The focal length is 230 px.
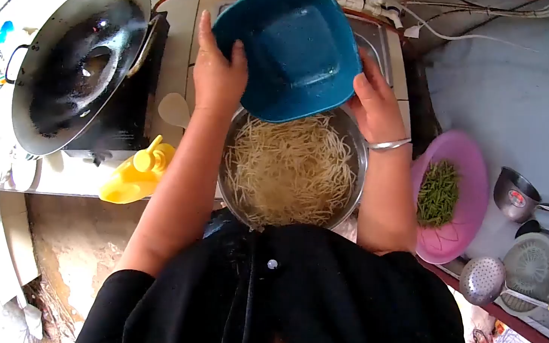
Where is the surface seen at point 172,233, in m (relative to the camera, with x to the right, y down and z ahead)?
(-0.113, 0.068, 0.232)

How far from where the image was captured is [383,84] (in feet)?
0.85

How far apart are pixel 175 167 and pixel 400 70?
0.64 metres

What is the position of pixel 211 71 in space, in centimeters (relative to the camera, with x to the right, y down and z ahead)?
(-7.9, -12.6, 26.4)

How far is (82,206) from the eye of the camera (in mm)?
1189

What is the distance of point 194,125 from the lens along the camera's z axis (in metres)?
0.28

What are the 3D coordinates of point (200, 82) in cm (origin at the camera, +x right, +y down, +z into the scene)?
(-9.6, -11.8, 27.8)

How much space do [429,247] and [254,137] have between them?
53.3 cm

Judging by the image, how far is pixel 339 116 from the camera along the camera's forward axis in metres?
0.48

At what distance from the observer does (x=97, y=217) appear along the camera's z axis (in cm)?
130.5

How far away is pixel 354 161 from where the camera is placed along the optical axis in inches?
19.24

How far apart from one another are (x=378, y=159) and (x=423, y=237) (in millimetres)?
419

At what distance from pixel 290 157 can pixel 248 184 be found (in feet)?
0.34

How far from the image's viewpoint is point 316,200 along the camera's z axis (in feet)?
1.60

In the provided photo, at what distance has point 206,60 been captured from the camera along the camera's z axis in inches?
10.32

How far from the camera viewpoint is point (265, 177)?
1.544 ft
